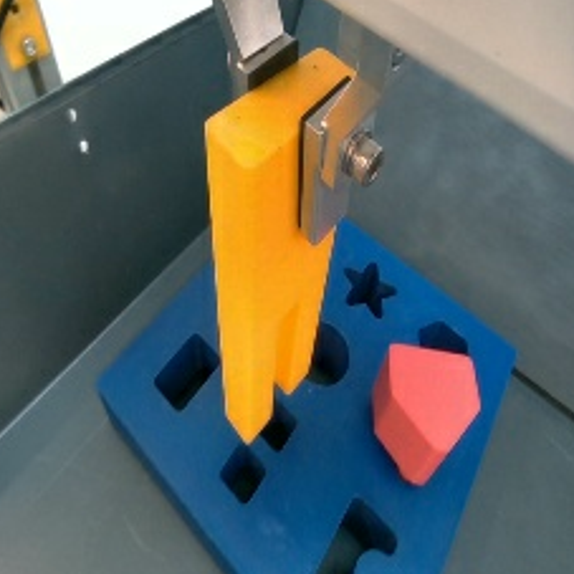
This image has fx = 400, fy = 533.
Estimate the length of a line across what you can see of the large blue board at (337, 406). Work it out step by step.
Physical size ≈ 23.1 cm
Edge pixels: (210, 544), (442, 294)
Apparent size = √((442 - 210)² + (544 - 294)²) = 341 px
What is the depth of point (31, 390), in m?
0.312
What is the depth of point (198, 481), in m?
0.245
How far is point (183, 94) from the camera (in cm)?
35.8
